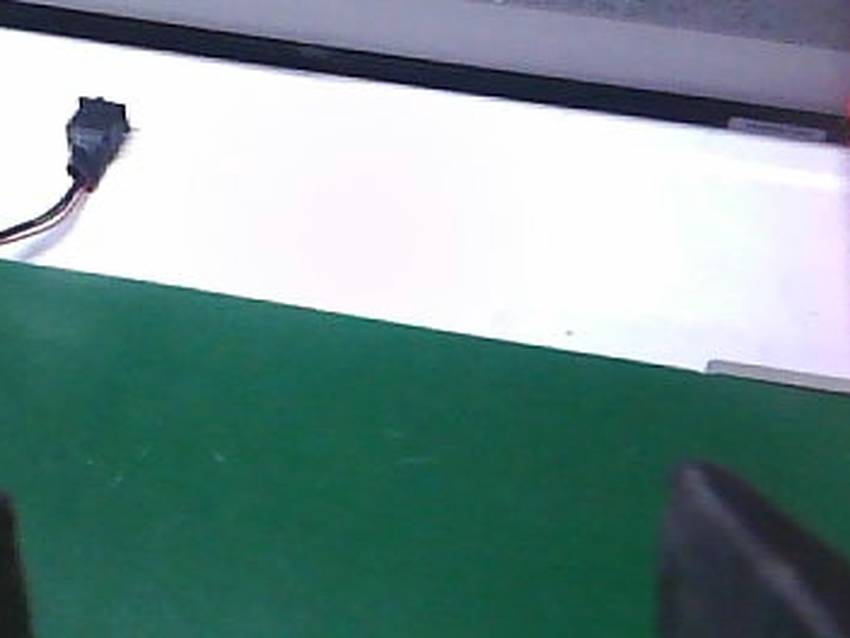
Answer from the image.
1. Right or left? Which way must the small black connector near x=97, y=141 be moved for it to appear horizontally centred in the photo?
Right.
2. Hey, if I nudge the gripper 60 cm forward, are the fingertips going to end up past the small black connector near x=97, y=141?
Yes.
